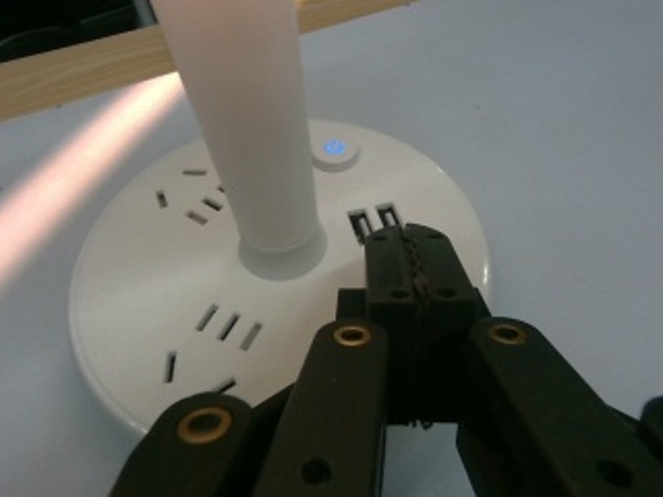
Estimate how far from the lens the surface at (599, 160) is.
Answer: 18.1cm
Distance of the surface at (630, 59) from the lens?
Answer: 22.4cm
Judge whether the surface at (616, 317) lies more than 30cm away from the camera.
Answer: no
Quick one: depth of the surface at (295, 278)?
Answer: 12.0cm
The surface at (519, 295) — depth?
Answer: 14.6cm
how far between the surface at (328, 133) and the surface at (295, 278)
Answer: 5.8cm
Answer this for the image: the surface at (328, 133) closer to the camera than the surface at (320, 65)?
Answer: yes
